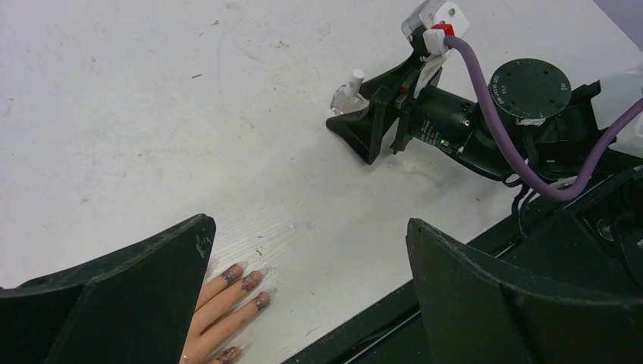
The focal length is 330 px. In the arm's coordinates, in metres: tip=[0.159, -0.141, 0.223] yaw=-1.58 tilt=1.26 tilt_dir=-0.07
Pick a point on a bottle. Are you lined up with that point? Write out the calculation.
Bottle: at (349, 102)
Spot straight below the gripper: (282, 274)
Error right in the image ~ 0.072 m
Error up in the image ~ 0.208 m
Image right, in the arm's axes = (cos(yaw), sin(yaw)) = (cos(-1.58), sin(-1.58)) = (-0.009, -1.000)
Image up, in the arm's axes = (-sin(yaw), cos(yaw)) = (1.000, -0.009)
Move = error right * image right + error up * image up = 0.072 * (-0.009, -1.000) + 0.208 * (1.000, -0.009) = (0.207, -0.074) m
Target = tip + move = (0.159, -0.141) + (0.207, -0.074) = (0.366, -0.215) m
Distance to move = sqrt(0.207**2 + (-0.074)**2) = 0.220 m
Lined up (within 0.02 m)? 0.220 >= 0.02, so no
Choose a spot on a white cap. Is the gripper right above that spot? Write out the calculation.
White cap: at (358, 75)
Spot straight below the gripper: (282, 274)
Error right in the image ~ 0.075 m
Error up in the image ~ 0.225 m
Image right, in the arm's axes = (cos(yaw), sin(yaw)) = (cos(-1.58), sin(-1.58)) = (-0.009, -1.000)
Image up, in the arm's axes = (-sin(yaw), cos(yaw)) = (1.000, -0.009)
Move = error right * image right + error up * image up = 0.075 * (-0.009, -1.000) + 0.225 * (1.000, -0.009) = (0.224, -0.077) m
Target = tip + move = (0.159, -0.141) + (0.224, -0.077) = (0.383, -0.218) m
Distance to move = sqrt(0.224**2 + (-0.077)**2) = 0.237 m
Lined up (within 0.02 m)? 0.237 >= 0.02, so no
